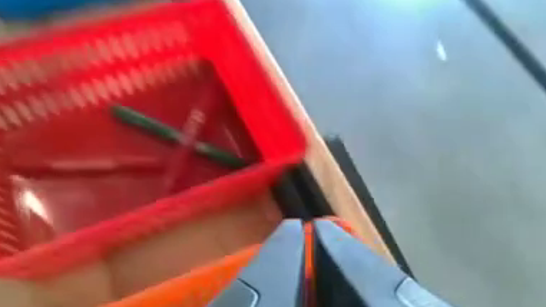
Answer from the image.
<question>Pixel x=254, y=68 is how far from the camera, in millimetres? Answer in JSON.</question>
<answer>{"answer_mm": 229}</answer>
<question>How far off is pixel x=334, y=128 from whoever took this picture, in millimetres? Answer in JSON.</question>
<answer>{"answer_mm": 1259}</answer>
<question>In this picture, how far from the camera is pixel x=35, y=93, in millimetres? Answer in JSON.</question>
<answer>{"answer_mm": 241}</answer>
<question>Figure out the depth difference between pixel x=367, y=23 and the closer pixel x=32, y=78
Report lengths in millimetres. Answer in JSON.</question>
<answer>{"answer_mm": 1247}</answer>
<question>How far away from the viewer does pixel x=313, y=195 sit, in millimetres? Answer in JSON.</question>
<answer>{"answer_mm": 237}</answer>
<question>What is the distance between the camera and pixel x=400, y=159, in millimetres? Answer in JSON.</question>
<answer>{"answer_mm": 1239}</answer>
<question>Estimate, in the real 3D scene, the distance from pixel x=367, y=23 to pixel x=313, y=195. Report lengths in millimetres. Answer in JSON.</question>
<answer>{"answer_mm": 1346}</answer>
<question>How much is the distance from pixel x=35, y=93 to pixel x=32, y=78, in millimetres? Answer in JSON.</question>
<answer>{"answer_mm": 11}</answer>
